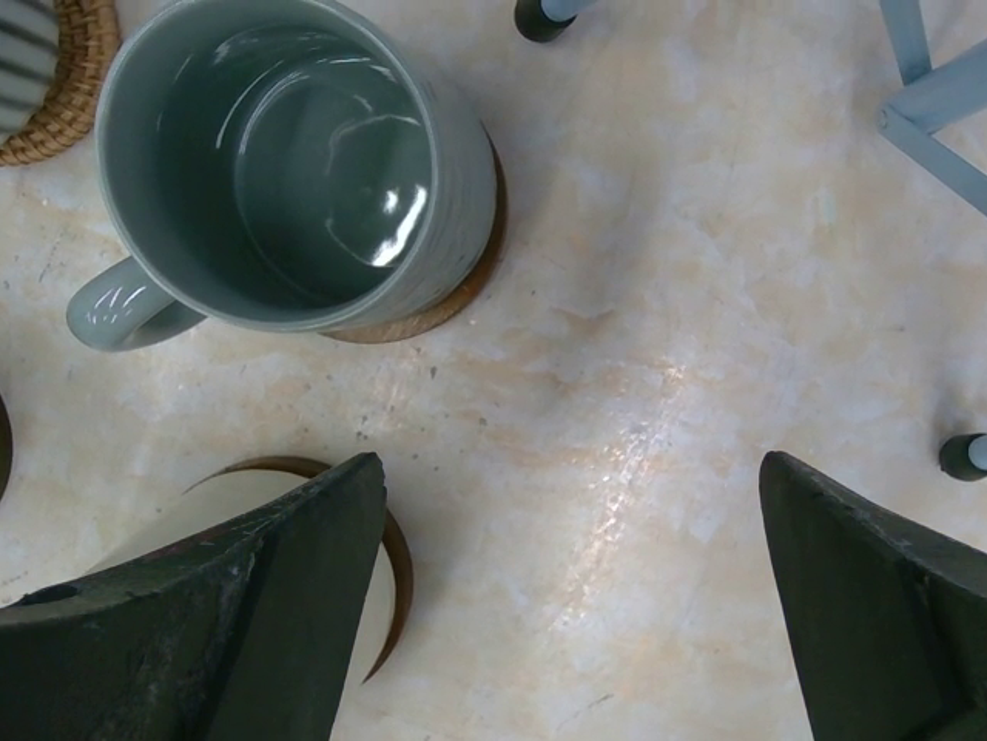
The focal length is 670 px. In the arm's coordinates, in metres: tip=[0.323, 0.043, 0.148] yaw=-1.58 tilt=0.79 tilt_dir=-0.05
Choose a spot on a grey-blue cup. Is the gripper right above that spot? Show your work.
Grey-blue cup: pixel (296, 158)
Going straight down, the gripper lands at: (563, 397)
Error right in the picture ≈ -0.102 m
Error up in the picture ≈ 0.093 m
Picture right, in the arm's axes = (cos(yaw), sin(yaw)) = (cos(-1.58), sin(-1.58)) = (-0.009, -1.000)
Picture up, in the arm's axes = (-sin(yaw), cos(yaw)) = (1.000, -0.009)
Move = error right × picture right + error up × picture up = -0.102 × (-0.009, -1.000) + 0.093 × (1.000, -0.009) = (0.094, 0.101) m
Target = tip + move = (0.323, 0.043) + (0.094, 0.101) = (0.417, 0.144) m
Distance to move = √(0.094² + 0.101²) = 0.138 m
Lined up (within 0.02 m)? 0.138 ≥ 0.02, so no
